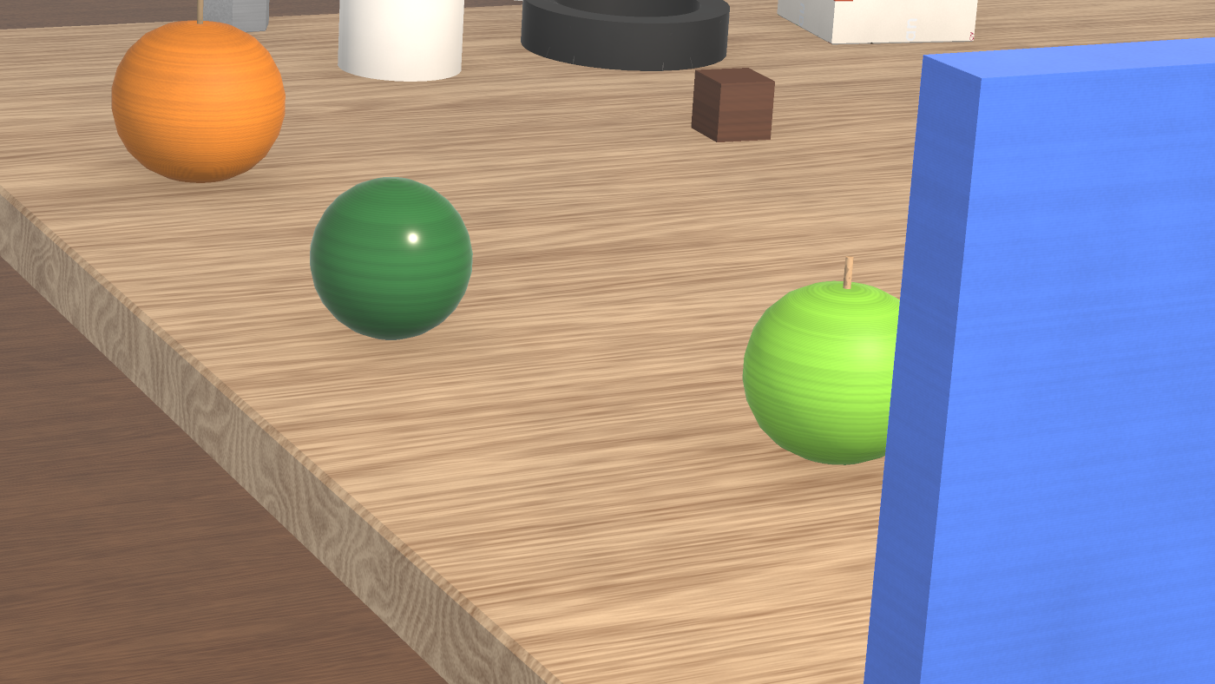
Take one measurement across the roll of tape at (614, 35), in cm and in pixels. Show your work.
Physical size ≈ 10.4 cm
Endpoints: (521, 35), (727, 35)
Apparent size = 727 - 521 = 206 px
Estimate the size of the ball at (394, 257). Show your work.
Physical size ≈ 5.6 cm
Endpoints: (311, 274), (470, 242)
Apparent size = sqrt((470 - 311)^2 + (274 - 242)^2) = 162 px
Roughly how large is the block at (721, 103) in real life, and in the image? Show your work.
Physical size ≈ 3.7 cm
Endpoints: (692, 102), (772, 107)
Apparent size = sqrt((772 - 692)^2 + (107 - 102)^2) = 80 px
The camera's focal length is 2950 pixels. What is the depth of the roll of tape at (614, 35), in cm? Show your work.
Distance = focal length * physical size / apparent size = 2950 * 10.4 / 206 = 148.9 cm
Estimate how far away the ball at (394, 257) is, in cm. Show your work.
Distance = focal length * physical size / apparent size = 2950 * 5.6 / 162 = 102.0 cm
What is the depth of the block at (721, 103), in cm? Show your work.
Distance = focal length * physical size / apparent size = 2950 * 3.7 / 80 = 136.4 cm
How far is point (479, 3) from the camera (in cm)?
471.4
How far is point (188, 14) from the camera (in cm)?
451.2
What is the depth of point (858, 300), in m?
0.922
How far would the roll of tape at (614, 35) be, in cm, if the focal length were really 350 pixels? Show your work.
Distance = focal length * physical size / apparent size = 350 * 10.4 / 206 = 17.7 cm
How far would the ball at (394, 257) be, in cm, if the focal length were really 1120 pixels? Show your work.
Distance = focal length * physical size / apparent size = 1120 * 5.6 / 162 = 38.7 cm
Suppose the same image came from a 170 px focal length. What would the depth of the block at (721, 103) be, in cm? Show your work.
Distance = focal length * physical size / apparent size = 170 * 3.7 / 80 = 7.9 cm
